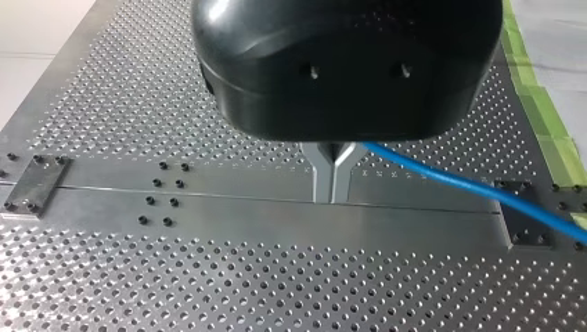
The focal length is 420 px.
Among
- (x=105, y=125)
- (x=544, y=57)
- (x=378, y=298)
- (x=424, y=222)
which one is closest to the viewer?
(x=378, y=298)

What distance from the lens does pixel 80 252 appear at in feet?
1.619

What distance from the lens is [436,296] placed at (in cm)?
46.4

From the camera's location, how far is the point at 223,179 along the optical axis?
0.567 m

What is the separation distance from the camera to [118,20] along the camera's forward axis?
81.6cm

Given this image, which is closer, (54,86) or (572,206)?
(572,206)

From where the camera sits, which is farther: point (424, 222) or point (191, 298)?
point (424, 222)

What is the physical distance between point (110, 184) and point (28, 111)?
218 millimetres

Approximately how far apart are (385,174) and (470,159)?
12.6 centimetres

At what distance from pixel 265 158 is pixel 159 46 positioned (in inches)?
13.29

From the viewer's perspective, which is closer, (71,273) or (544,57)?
(71,273)

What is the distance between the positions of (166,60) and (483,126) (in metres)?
0.533

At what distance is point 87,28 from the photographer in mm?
796

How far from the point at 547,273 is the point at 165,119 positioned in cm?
54.8

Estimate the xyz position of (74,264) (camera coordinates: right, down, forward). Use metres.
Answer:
(-0.256, 0.098, 0.483)

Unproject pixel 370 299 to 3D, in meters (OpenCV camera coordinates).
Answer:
(0.079, 0.132, 0.461)

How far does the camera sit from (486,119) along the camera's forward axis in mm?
646

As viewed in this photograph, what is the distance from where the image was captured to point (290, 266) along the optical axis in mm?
485

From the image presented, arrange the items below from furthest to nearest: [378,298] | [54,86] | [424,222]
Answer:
[54,86], [424,222], [378,298]

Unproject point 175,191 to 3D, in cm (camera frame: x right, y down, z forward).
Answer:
(-16.2, 1.6, 55.2)

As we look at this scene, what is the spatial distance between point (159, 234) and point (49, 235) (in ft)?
0.433

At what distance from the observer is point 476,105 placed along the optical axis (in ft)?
2.188

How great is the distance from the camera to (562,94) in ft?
2.266
